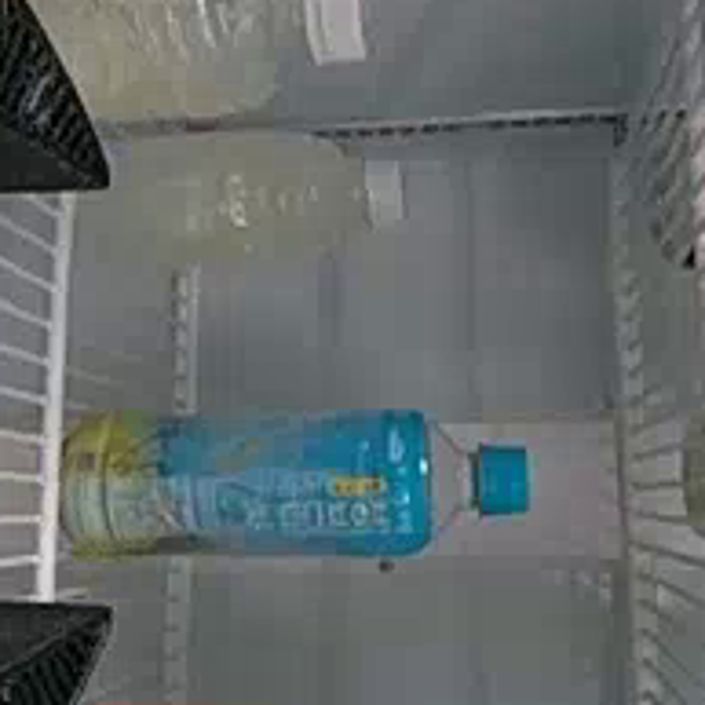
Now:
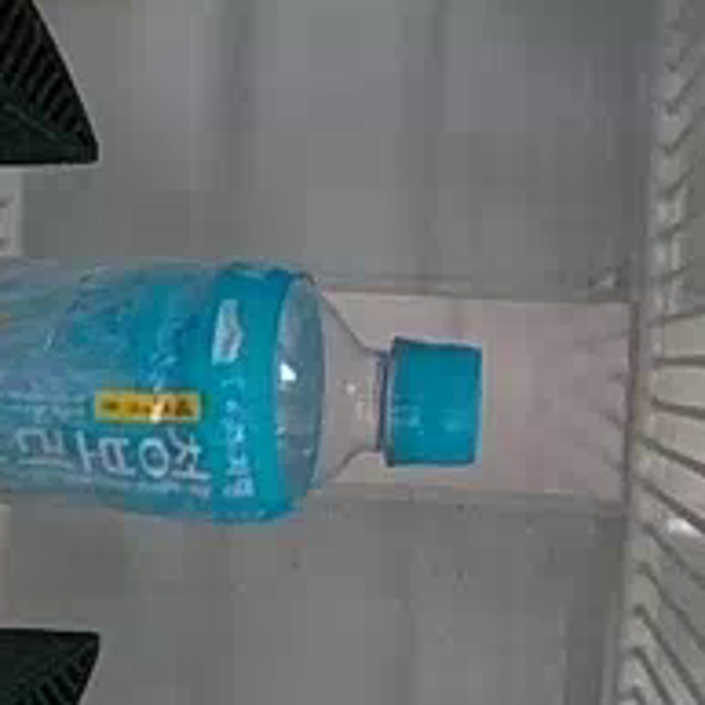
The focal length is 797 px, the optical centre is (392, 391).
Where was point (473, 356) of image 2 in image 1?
[522, 452]
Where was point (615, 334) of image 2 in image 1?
[605, 441]
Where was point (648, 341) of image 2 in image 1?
[629, 445]
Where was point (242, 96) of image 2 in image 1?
[341, 299]
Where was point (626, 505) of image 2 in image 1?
[625, 562]
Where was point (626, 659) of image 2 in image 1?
[639, 670]
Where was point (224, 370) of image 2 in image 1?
[395, 464]
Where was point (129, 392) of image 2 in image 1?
[347, 478]
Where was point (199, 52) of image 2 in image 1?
[310, 272]
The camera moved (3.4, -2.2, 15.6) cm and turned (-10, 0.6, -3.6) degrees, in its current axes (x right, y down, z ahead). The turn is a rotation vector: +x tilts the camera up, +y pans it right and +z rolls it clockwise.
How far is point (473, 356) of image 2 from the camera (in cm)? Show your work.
Same point in image 1: (522, 452)
Lens distortion: small
With the camera's turn undone = (522, 452) rotated by (10, -0.6, 3.6) degrees = (514, 320)
Disparity in x = 514 - 473 = 41 px
Pixels from centre = 514 - 392 = 122 px
Depth = (focal length * move right - pixels from centre * move ahead) / disparity = (797 * 3.4 - 122 * 15.6) / 41 = (2709.8 - 1903.2) / 41 = 806.6 / 41 = 19.7 cm
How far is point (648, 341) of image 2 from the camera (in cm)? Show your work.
Same point in image 1: (629, 445)
Lens distortion: small
With the camera's turn undone = (629, 445) rotated by (10, -0.6, 3.6) degrees = (621, 320)
Disparity in x = 621 - 648 = -27 px
Pixels from centre = 621 - 392 = 229 px
Depth = (focal length * move right - pixels from centre * move ahead) / disparity = (797 * 3.4 - 229 * 15.6) / (-27) = (2709.8 - 3572.4) / (-27) = -862.6 / (-27) = 31.9 cm
